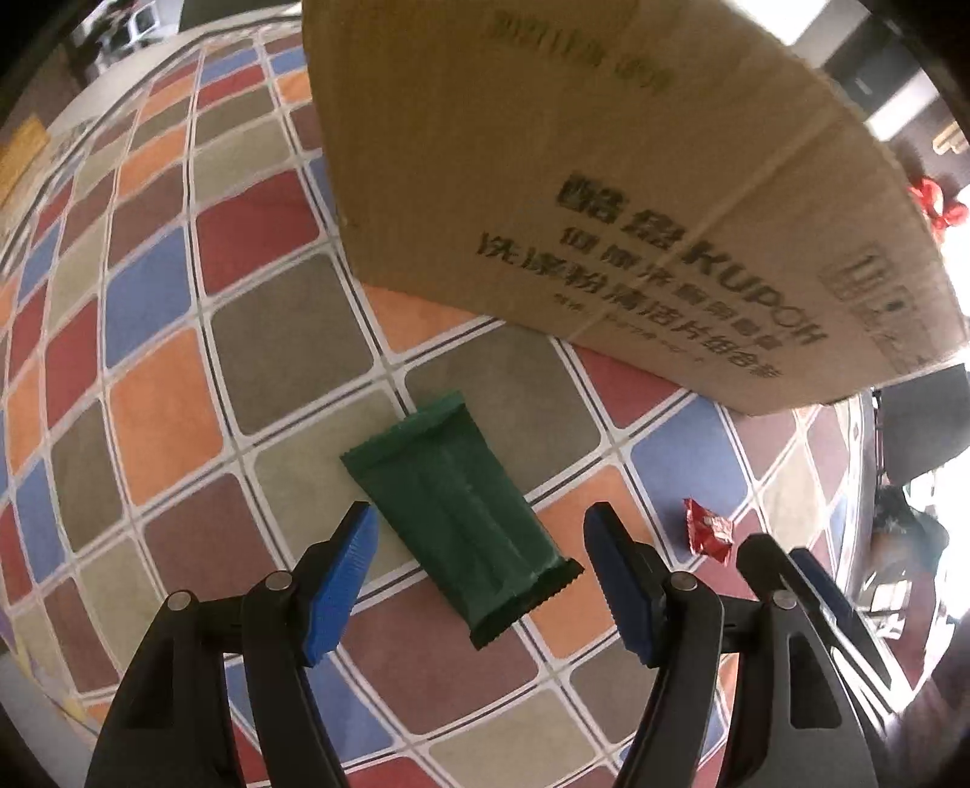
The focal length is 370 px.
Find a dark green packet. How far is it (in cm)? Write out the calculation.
Position in the image: (432, 474)
Edge pixels: (411, 551), (510, 480)
Span in pixels = sqrt((510 - 411)**2 + (551 - 480)**2) = 122 px
Physical span ~ 4.7 cm
Distance = focal length * physical span / span in pixels = 370 * 4.7 / 122 = 14.3 cm
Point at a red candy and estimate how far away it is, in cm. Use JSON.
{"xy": [709, 531], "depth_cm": 14.3}
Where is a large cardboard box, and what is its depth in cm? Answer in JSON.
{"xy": [635, 182], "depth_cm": 6.7}
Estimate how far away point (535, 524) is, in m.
0.14
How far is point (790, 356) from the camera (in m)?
0.10
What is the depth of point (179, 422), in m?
0.13
